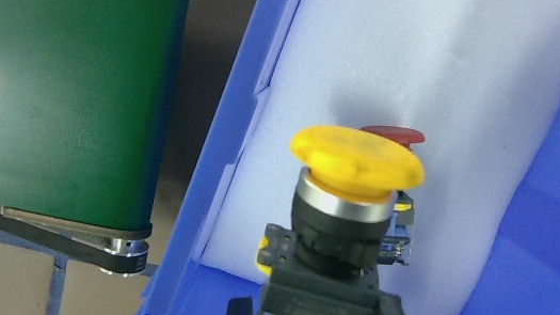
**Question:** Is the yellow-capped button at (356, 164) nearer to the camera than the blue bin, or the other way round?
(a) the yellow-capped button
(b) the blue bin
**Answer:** (a)

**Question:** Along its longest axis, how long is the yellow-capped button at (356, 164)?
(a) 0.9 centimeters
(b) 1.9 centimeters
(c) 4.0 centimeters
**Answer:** (c)

